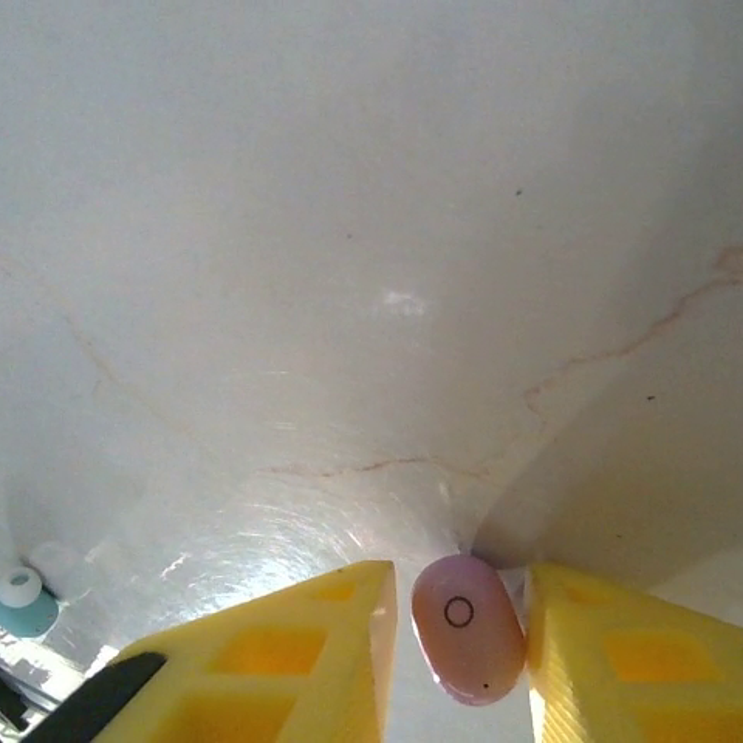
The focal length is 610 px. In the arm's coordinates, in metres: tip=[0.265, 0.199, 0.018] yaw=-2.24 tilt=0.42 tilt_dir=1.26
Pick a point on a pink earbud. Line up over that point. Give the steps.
Pink earbud: at (463, 630)
Going straight down, the gripper lands at: (460, 588)
Offset right in the image ~ 0.003 m
Offset up in the image ~ -0.002 m
Image right, in the arm's axes = (cos(yaw), sin(yaw)) = (cos(-2.24), sin(-2.24)) = (-0.620, -0.784)
Image up, in the arm's axes = (-sin(yaw), cos(yaw)) = (0.784, -0.620)
Move = offset right * image right + offset up * image up = 0.003 * (-0.620, -0.784) + (-0.002) * (0.784, -0.620) = (-0.003, -0.001) m
Target = tip + move = (0.265, 0.199) + (-0.003, -0.001) = (0.262, 0.198) m
Distance to move = sqrt((-0.003)**2 + (-0.001)**2) = 0.003 m
Lined up to begin with (within 0.02 m)? 0.003 < 0.02, so yes
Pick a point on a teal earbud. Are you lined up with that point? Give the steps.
Teal earbud: at (22, 602)
Going straight down, the gripper lands at: (460, 588)
Offset right in the image ~ -0.153 m
Offset up in the image ~ -0.092 m
Image right, in the arm's axes = (cos(yaw), sin(yaw)) = (cos(-2.24), sin(-2.24)) = (-0.620, -0.784)
Image up, in the arm's axes = (-sin(yaw), cos(yaw)) = (0.784, -0.620)
Move = offset right * image right + offset up * image up = -0.153 * (-0.620, -0.784) + (-0.092) * (0.784, -0.620) = (0.023, 0.177) m
Target = tip + move = (0.265, 0.199) + (0.023, 0.177) = (0.288, 0.376) m
Distance to move = sqrt(0.023**2 + 0.177**2) = 0.178 m
Lined up (within 0.02 m)? 0.178 >= 0.02, so no
